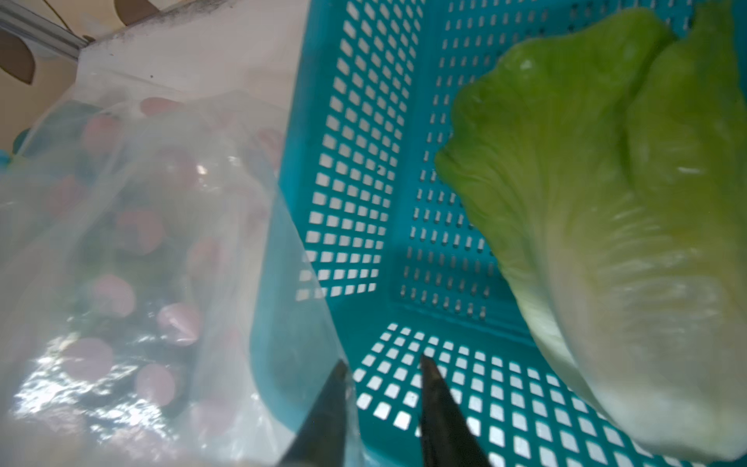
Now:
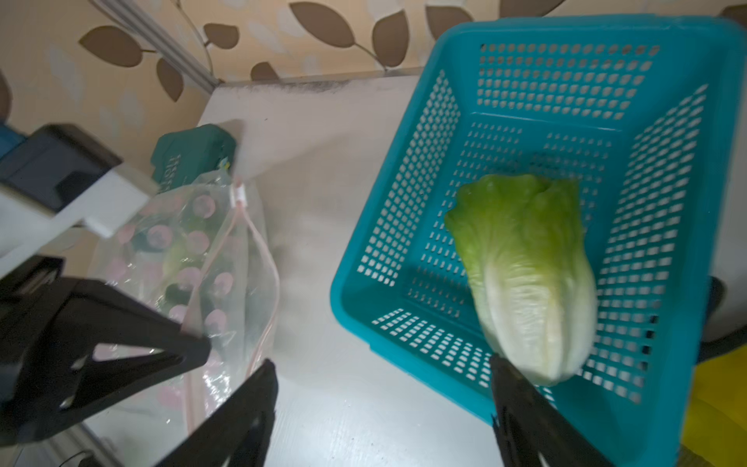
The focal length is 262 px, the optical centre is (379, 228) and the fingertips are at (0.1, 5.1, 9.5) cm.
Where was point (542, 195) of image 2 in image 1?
[676, 51]
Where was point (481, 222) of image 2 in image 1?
[515, 155]
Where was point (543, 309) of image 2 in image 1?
[705, 329]
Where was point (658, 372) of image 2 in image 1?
out of view
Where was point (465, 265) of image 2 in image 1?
[489, 240]
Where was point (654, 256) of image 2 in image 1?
out of view
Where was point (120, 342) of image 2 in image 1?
out of view
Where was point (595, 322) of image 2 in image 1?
out of view
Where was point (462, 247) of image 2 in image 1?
[480, 211]
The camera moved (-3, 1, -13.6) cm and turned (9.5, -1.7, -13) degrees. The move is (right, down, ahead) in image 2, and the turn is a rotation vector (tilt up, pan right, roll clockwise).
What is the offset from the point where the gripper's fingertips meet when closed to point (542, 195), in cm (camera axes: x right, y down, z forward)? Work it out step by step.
Same point in image 1: (676, 51)
Lens distortion: small
Without the rotation = (676, 51) rotated by (-9.5, 1.7, 13) degrees = (698, 170)
Disparity in x = 698 - 542 = 156 px
Pixels from centre = 698 - 379 = 319 px
Depth = (focal length * move right - pixels from centre * move ahead) / disparity = (262 * (-3) - 319 * (-13.6)) / 156 = (-786 - (-4338.4)) / 156 = 3552.4 / 156 = 22.8 cm
Right of the camera: about 14.2 cm
Down from the camera: about -2.7 cm
From the fingertips = (right, down, depth) - fingertips = (14.2, -2.7, 22.8) - (0.1, 5.1, 9.5) = (14.1, -7.8, 13.3) cm
Is that point where the fingertips would close? no
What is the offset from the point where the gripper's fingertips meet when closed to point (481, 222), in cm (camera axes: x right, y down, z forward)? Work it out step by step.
Same point in image 1: (515, 155)
Lens distortion: small
Without the rotation = (515, 155) rotated by (-9.5, 1.7, 13) degrees = (530, 232)
Disparity in x = 530 - 481 = 49 px
Pixels from centre = 530 - 379 = 151 px
Depth = (focal length * move right - pixels from centre * move ahead) / disparity = (262 * (-3) - 151 * (-13.6)) / 49 = (-786 - (-2053.6)) / 49 = 1267.6 / 49 = 25.9 cm
Right of the camera = (x - centre x) * depth / focal length = (481 - 379) * 25.9 / 262 = 10.1 cm
Down from the camera = (y - centre y) * depth / focal length = (222 - 228) * 25.9 / 262 = -0.6 cm
From the fingertips = (right, down, depth) - fingertips = (10.1, -0.6, 25.9) - (0.1, 5.1, 9.5) = (10.0, -5.7, 16.4) cm
Is that point where the fingertips would close? no
